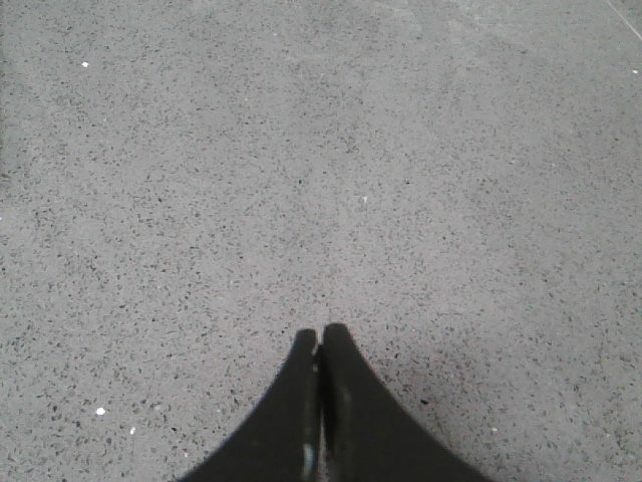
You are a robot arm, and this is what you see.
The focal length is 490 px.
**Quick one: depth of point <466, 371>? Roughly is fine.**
28 centimeters

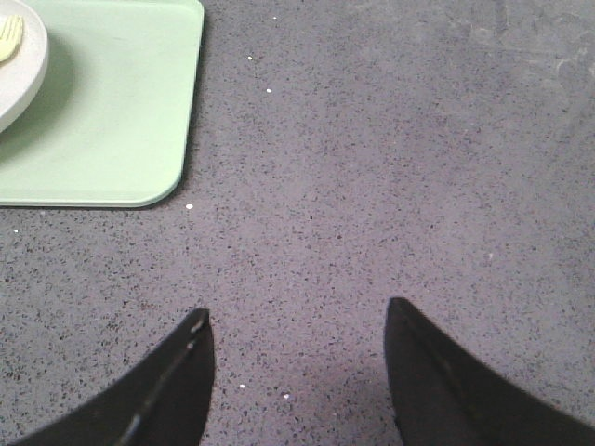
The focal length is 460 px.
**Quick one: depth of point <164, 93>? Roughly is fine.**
41 centimeters

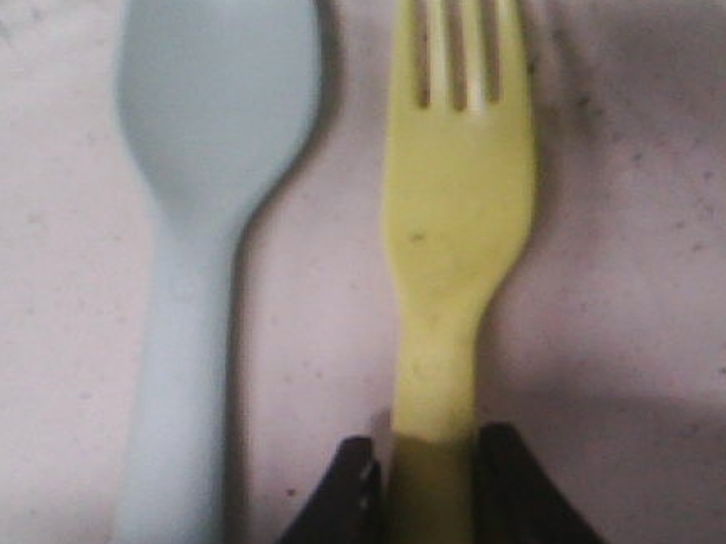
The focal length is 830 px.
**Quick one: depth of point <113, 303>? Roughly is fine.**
14 centimeters

